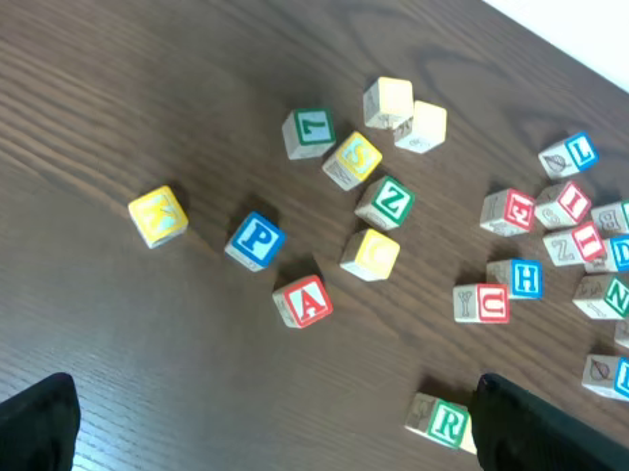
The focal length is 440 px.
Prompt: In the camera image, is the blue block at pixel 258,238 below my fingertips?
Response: No.

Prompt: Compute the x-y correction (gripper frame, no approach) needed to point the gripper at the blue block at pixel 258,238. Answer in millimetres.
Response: You'd move 9 mm to the left and 62 mm down.

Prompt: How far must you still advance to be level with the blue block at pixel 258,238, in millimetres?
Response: The blue block at pixel 258,238 is 211 mm ahead.

